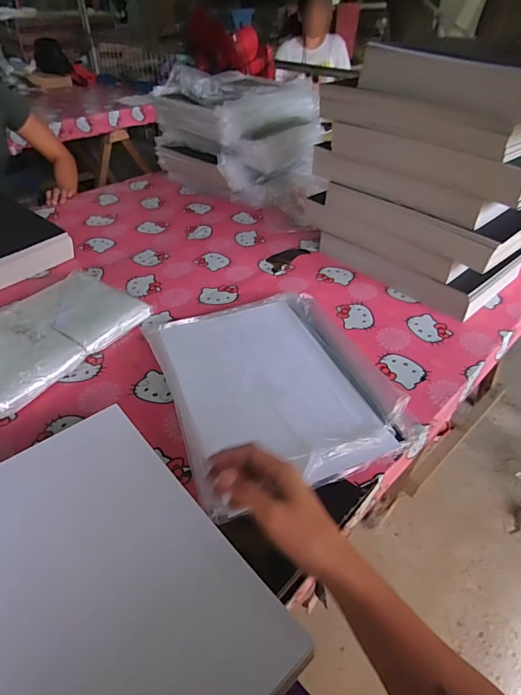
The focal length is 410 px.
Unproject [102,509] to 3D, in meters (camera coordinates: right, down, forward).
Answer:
(-0.177, 0.181, 0.463)

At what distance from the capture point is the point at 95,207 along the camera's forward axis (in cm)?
125.8

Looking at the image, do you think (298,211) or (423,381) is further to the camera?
(298,211)

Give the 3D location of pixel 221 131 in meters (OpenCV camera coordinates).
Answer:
(-0.106, -0.584, 1.119)

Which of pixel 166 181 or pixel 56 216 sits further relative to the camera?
pixel 166 181

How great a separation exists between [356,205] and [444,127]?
0.23m

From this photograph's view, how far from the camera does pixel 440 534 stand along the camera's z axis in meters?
1.39

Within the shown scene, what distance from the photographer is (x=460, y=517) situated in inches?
55.72

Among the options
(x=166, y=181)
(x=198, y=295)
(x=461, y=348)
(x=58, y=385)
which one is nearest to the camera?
(x=58, y=385)

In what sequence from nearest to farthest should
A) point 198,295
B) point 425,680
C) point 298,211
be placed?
point 425,680
point 198,295
point 298,211

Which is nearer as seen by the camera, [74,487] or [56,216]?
[74,487]

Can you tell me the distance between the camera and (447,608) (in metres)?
1.30

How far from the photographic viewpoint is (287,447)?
1.933 feet

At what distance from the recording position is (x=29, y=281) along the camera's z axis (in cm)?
96.8

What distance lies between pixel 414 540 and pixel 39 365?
128.8cm

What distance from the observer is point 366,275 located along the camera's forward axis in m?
0.97

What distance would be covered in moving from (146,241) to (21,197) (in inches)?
60.19

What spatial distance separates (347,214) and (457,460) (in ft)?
4.07

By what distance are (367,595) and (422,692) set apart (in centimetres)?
8.2

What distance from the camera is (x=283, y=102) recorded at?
1199 millimetres

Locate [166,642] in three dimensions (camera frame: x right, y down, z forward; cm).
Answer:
(-9.3, 28.9, 40.6)

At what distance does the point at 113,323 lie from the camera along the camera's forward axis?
77.6 cm

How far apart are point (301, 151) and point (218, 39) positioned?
3.097ft
